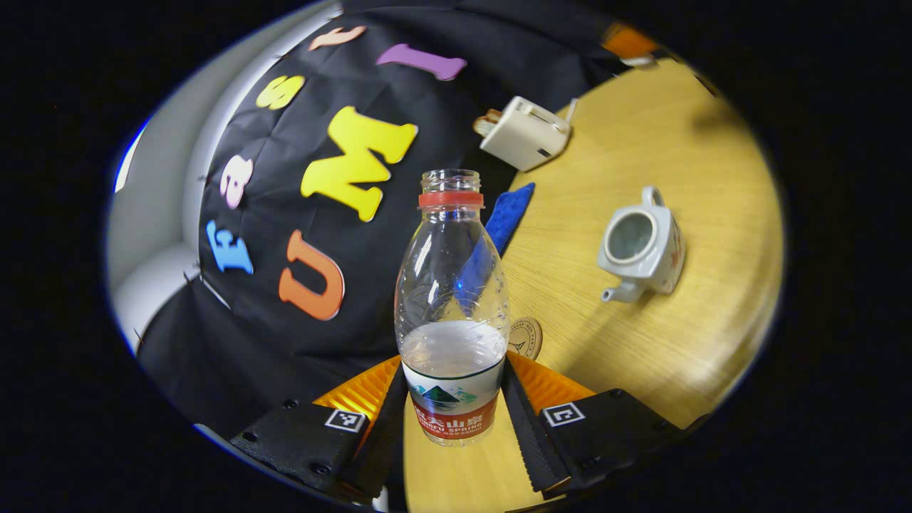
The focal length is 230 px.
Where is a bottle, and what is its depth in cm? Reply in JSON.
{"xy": [451, 312], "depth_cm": 9.2}
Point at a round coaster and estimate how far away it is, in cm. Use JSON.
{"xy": [524, 344], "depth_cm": 25.8}
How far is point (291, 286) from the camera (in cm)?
62.8
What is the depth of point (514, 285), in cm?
38.0
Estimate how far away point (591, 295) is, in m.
0.206
